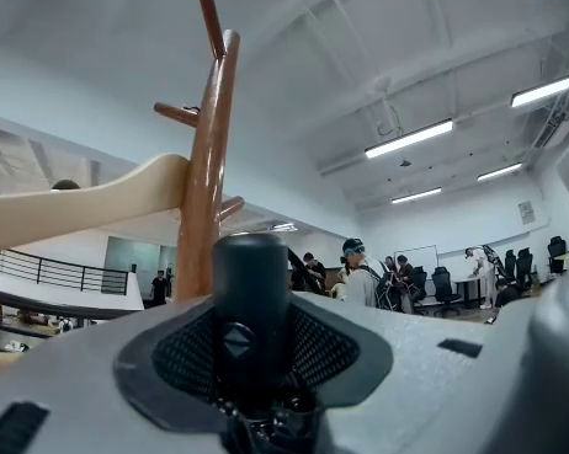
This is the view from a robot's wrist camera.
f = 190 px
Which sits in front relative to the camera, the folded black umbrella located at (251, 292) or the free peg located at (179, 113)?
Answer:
The folded black umbrella.
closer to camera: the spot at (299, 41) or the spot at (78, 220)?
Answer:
The spot at (78, 220).
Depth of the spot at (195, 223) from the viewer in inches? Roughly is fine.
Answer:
5 inches.
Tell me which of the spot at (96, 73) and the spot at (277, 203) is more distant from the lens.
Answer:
The spot at (277, 203).
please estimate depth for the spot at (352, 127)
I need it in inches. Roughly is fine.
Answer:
116 inches.
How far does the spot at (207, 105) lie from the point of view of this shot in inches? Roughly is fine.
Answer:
6 inches.
